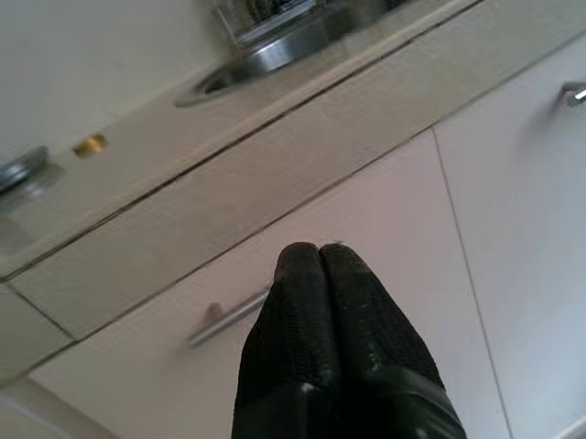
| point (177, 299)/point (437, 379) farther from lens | point (177, 299) |
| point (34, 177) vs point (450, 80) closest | point (450, 80) |
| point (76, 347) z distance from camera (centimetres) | 28 |
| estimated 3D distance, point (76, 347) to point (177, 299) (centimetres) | 8 |
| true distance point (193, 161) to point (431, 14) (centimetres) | 21 |
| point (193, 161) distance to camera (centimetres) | 26 |
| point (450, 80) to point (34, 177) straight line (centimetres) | 62 |
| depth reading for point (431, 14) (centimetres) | 27 |
